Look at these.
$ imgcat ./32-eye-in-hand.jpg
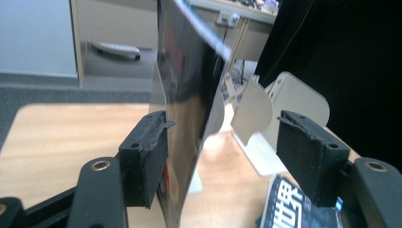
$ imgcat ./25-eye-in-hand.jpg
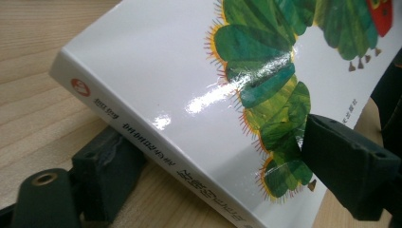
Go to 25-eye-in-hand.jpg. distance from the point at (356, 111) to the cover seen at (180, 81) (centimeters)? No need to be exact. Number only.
12
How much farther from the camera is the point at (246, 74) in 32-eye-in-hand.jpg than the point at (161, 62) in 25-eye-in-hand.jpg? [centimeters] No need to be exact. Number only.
212
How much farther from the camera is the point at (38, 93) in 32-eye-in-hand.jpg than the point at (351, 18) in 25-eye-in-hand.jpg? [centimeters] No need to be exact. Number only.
119
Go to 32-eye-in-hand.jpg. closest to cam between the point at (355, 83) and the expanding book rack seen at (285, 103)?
expanding book rack seen at (285, 103)
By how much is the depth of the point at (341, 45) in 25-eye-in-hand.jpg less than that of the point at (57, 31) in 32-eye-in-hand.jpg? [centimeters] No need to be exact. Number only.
111
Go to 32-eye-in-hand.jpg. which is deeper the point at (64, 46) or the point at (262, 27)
point at (262, 27)
